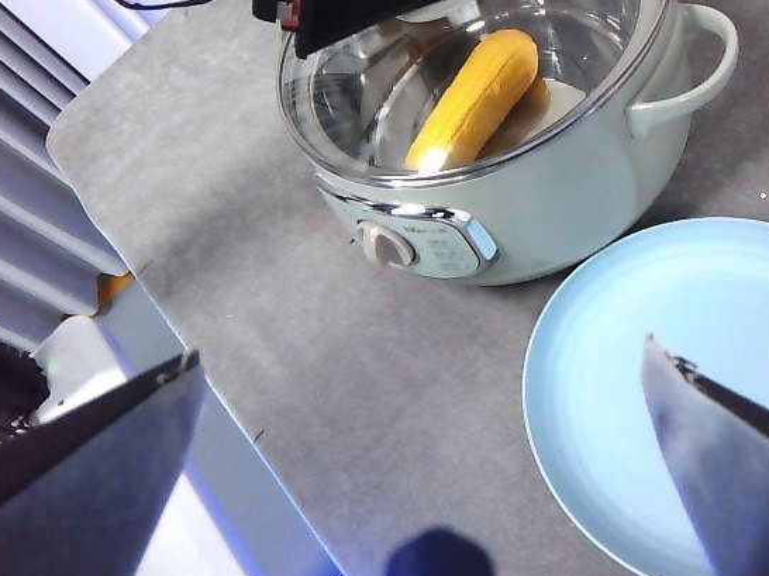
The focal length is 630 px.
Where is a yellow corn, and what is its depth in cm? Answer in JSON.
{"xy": [478, 99], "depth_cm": 40.9}
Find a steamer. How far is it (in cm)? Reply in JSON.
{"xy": [533, 199], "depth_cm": 33.3}
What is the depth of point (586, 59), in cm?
43.9
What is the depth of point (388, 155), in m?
0.46
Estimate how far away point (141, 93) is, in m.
0.73
